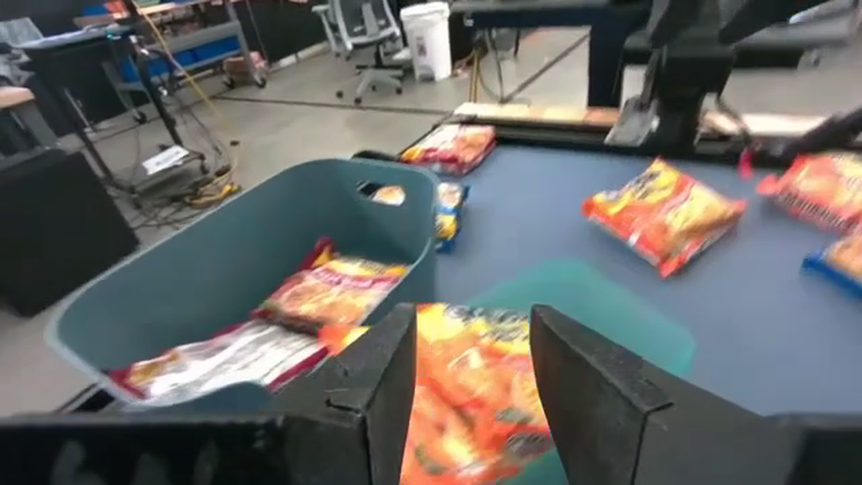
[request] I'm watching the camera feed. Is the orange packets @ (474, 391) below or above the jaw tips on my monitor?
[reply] below
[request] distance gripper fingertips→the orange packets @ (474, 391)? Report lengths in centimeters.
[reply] 15.5 cm
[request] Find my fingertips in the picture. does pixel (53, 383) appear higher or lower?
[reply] lower
